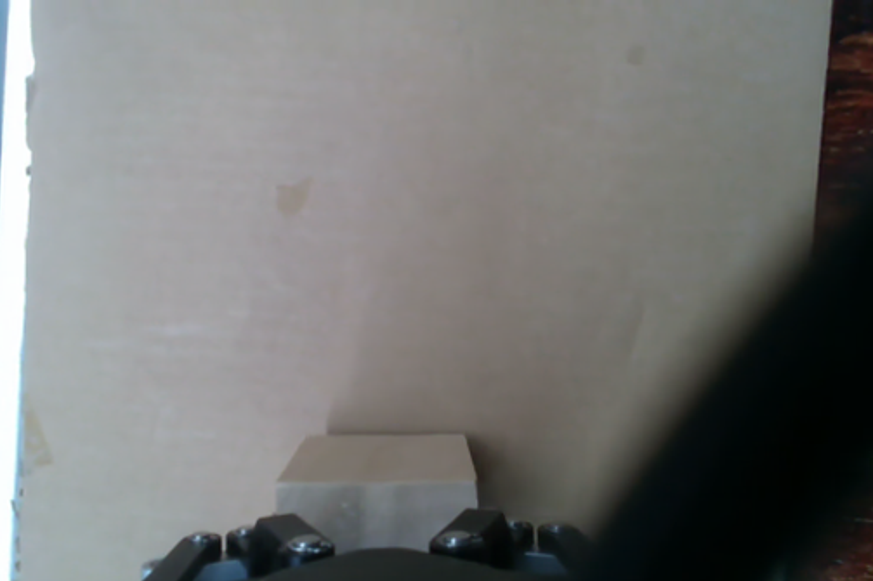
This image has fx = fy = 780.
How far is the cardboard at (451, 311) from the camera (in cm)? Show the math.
Real size ~ 27.0 cm
Opposite edges: (28, 311), (748, 311)
Size in the image = 748 - 28 = 720 px
Distance = focal length * real size / size in the image = 780 * 27.0 / 720 = 29.2 cm
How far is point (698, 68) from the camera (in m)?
0.278
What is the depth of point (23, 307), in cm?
30.8
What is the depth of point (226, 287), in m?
0.297
